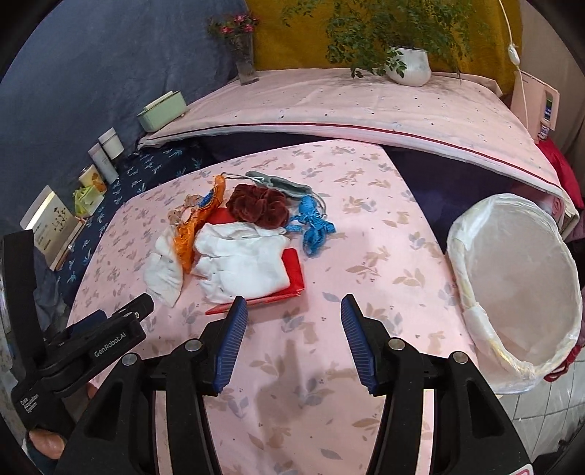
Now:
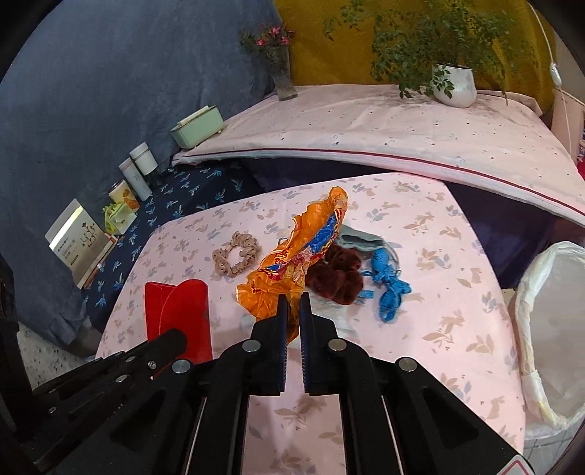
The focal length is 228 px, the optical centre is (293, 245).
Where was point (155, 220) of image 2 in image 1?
[120, 199]
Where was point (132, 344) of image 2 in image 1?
[97, 305]
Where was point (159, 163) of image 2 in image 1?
[125, 147]
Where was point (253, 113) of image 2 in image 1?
[215, 96]
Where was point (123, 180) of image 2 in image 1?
[92, 164]
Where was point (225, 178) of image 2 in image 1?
[186, 157]
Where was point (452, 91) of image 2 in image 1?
[404, 71]
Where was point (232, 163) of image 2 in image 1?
[192, 142]
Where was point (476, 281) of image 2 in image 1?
[403, 222]
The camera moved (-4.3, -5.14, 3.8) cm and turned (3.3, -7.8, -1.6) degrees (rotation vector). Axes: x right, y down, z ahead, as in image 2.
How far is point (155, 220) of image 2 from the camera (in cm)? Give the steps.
In image 1: (120, 199)
Lens distortion: too large to triangulate
Depth by eye ≈ 61.0 cm
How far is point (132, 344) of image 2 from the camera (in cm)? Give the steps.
In image 1: (97, 305)
Lens distortion: too large to triangulate
Depth by eye ≈ 28.8 cm
